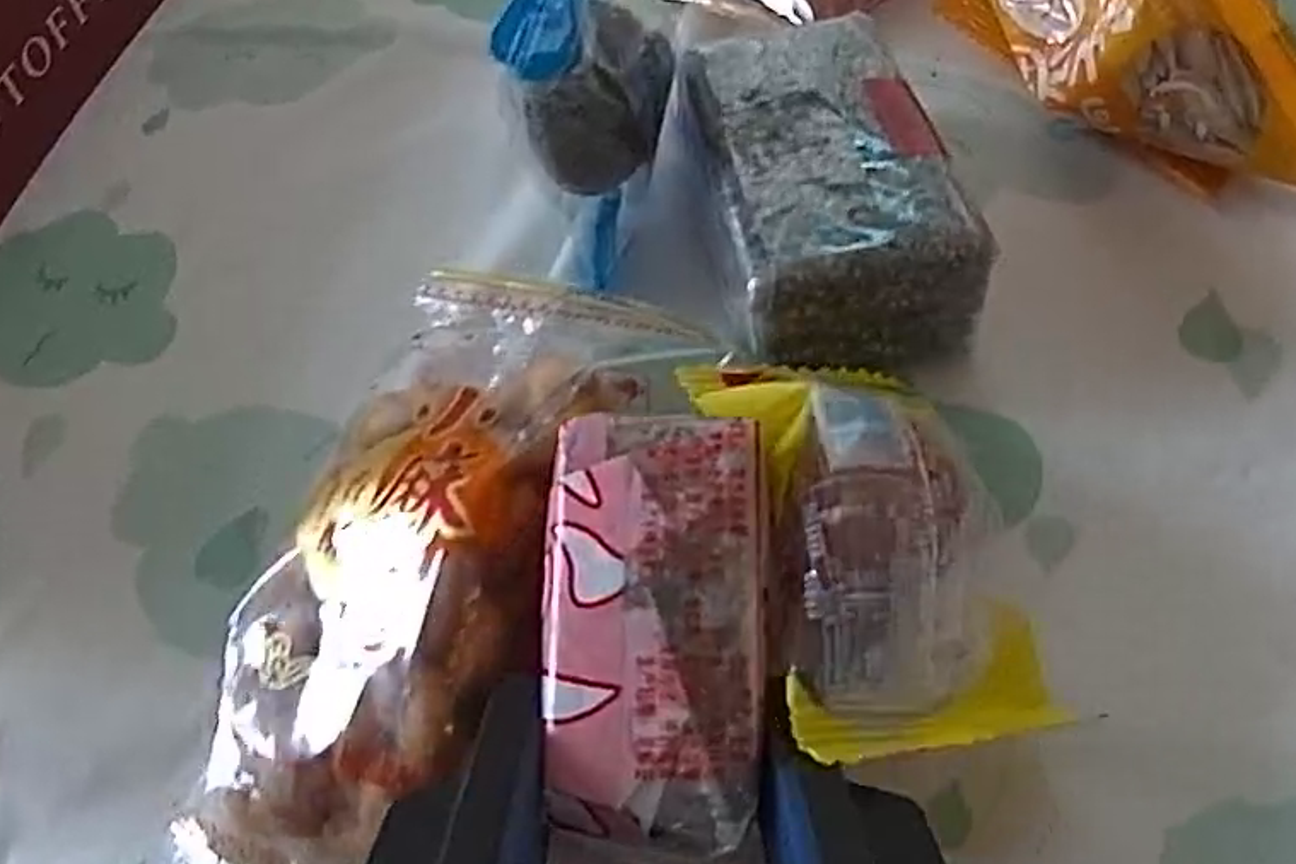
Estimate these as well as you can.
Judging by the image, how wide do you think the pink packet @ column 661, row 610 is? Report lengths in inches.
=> 0.9 inches.
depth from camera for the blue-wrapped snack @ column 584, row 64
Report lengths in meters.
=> 0.136 meters.
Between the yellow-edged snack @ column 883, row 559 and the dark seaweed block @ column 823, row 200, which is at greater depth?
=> The dark seaweed block.
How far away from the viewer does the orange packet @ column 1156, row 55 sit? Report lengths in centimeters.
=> 15.0 centimeters.
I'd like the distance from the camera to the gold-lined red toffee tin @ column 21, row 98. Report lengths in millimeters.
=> 215 millimeters.
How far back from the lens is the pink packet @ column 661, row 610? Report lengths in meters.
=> 0.108 meters.
